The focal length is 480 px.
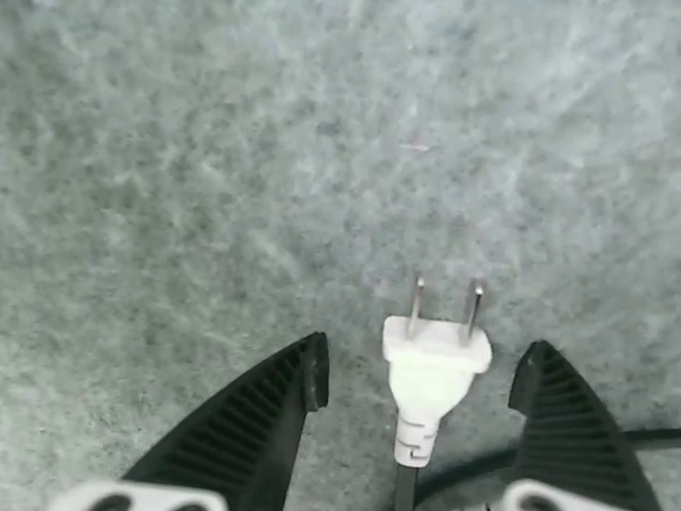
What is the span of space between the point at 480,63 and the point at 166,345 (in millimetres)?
109

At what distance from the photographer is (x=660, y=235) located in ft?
0.369

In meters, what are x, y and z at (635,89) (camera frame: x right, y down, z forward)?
(0.060, -0.035, 0.101)

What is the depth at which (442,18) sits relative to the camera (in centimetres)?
9.9

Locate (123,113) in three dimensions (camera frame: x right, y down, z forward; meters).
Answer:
(-0.052, -0.033, 0.112)

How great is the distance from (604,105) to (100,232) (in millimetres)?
123

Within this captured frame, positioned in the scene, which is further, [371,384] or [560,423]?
[371,384]

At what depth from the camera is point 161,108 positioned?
0.111 metres

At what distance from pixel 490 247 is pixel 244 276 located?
0.063 m

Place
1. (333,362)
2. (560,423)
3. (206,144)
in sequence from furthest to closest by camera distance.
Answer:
1. (333,362)
2. (206,144)
3. (560,423)

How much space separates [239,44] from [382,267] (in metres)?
0.061

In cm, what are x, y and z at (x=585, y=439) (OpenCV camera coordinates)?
(4.3, 3.3, 8.7)

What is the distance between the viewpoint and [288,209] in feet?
0.386

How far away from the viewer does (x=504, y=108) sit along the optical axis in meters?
0.104

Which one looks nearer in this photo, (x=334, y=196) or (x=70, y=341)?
(x=334, y=196)

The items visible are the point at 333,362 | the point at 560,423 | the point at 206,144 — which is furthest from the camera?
the point at 333,362

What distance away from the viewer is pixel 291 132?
110 mm

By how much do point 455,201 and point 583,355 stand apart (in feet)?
0.178

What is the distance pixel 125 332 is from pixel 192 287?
26 mm

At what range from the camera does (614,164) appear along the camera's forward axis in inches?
4.21

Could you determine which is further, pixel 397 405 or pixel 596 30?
pixel 397 405

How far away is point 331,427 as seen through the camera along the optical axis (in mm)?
140

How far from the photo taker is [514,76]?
0.334 feet
